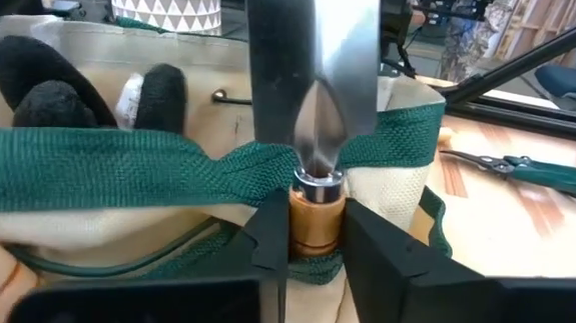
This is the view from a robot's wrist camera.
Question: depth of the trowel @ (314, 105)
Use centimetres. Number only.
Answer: 7.3

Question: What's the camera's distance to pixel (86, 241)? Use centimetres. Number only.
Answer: 9.9

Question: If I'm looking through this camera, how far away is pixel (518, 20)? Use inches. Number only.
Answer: 136.8

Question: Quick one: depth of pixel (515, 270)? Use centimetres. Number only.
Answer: 24.1

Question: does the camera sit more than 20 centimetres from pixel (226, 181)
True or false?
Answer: false

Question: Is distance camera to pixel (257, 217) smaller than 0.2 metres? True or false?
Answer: true

